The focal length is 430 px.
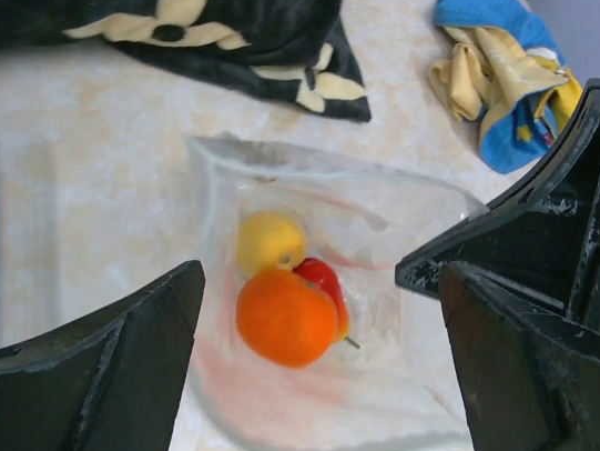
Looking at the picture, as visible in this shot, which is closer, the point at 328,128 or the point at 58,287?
the point at 58,287

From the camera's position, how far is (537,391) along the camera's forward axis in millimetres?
80

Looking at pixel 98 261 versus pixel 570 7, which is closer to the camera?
pixel 98 261

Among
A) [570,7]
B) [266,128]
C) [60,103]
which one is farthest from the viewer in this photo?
[570,7]

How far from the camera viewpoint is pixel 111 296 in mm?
365

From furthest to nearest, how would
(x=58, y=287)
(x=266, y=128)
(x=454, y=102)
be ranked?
1. (x=454, y=102)
2. (x=266, y=128)
3. (x=58, y=287)

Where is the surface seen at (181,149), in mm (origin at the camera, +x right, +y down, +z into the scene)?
(-116, -75, 427)

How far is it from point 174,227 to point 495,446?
34.4 centimetres

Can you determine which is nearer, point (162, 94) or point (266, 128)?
point (162, 94)

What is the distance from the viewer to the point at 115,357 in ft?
0.297

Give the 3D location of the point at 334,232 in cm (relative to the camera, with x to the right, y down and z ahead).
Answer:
(3.7, 0.7, 45.8)

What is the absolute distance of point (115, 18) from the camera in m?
0.355

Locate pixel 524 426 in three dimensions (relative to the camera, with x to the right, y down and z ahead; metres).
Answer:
(0.046, 0.041, 0.087)

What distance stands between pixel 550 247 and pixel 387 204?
0.334 meters

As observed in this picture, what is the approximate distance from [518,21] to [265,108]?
1.491 ft

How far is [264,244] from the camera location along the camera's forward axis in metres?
0.353

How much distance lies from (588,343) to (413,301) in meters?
0.400

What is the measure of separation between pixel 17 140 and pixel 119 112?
88 mm

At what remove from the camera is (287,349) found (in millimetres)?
285

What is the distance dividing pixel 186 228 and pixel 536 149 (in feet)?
1.504

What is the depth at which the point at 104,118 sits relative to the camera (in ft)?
1.345

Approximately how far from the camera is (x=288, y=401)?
38.8cm

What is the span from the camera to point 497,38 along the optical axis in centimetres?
57.0
